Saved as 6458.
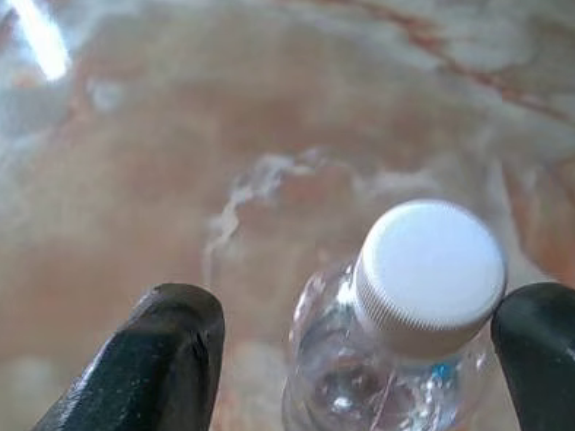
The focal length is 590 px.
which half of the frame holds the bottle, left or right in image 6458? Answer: right
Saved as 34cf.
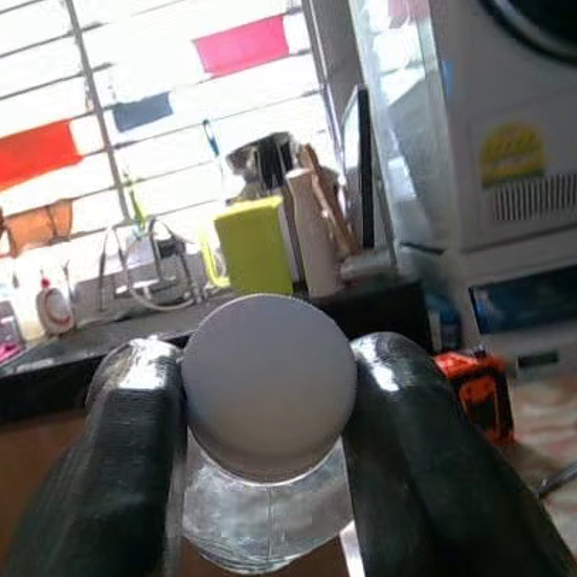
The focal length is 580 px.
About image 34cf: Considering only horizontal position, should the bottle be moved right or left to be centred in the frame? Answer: right
